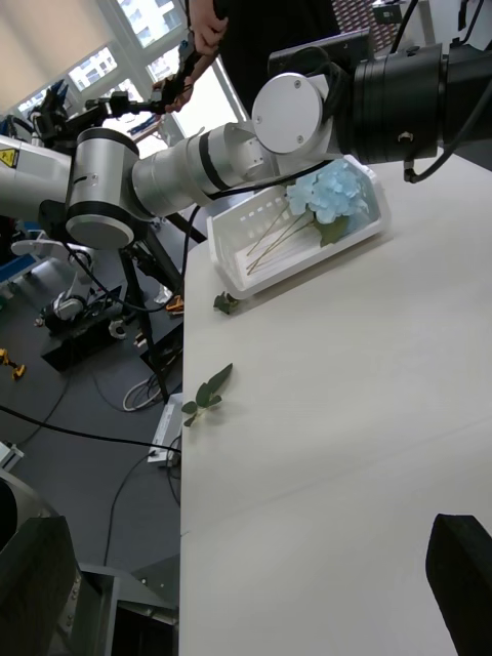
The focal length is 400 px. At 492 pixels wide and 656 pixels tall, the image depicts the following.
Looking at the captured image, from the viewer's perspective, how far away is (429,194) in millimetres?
855

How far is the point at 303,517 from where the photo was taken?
493 millimetres

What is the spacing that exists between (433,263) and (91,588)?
825 mm

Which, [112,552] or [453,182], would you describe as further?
[112,552]

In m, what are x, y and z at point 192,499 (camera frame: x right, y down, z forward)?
(-0.072, 0.251, 0.591)

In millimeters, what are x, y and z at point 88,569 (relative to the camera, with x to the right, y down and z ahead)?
(-279, 440, 731)

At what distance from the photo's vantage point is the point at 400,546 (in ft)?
1.38

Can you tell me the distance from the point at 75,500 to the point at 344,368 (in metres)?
1.64

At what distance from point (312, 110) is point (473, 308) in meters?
0.41

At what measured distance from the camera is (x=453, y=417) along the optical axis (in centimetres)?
49.2

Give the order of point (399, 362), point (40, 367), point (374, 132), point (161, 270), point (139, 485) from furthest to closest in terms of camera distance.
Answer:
1. point (40, 367)
2. point (139, 485)
3. point (161, 270)
4. point (399, 362)
5. point (374, 132)

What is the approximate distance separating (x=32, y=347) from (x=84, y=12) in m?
3.10

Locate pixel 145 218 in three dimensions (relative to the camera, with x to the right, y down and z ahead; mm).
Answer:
(-117, -136, 492)

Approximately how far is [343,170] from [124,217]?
1.737 feet

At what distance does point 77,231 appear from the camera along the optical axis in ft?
1.50

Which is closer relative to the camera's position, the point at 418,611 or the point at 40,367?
the point at 418,611

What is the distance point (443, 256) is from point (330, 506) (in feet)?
1.55

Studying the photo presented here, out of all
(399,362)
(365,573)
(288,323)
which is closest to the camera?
(365,573)

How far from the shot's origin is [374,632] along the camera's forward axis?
1.249 feet

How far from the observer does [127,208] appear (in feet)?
1.53

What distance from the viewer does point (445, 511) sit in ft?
1.39

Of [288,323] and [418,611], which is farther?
[288,323]

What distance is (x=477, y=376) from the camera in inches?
20.25
